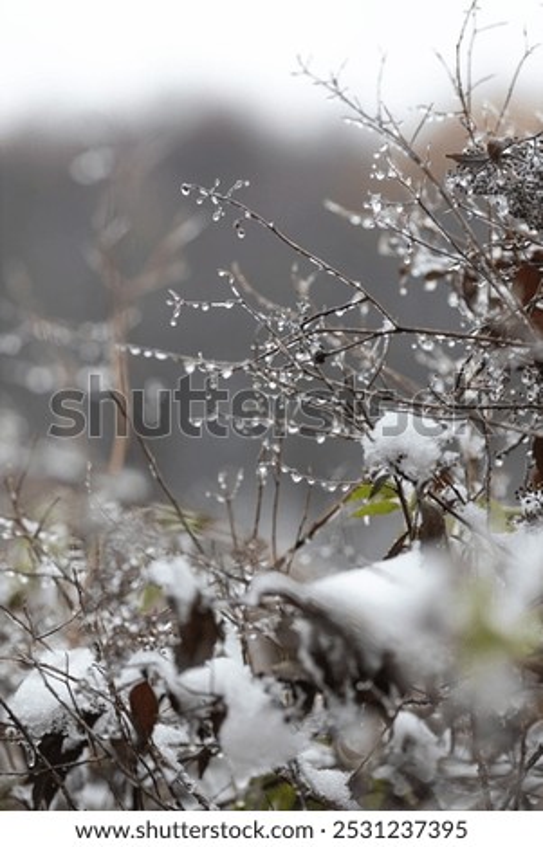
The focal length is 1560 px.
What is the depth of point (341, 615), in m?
0.695
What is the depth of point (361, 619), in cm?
69.3
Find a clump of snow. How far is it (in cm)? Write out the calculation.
Position in the image: (379, 606)
Opposite edges: (253, 584), (451, 620)
Span in the image = √((451 − 253)² + (620 − 584)²) = 201 px
Physical span ≈ 9.0 cm
Distance = focal length × physical span / span in the image = 1560 × 9.0 / 201 = 69.9 cm
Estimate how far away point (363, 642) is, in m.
0.687
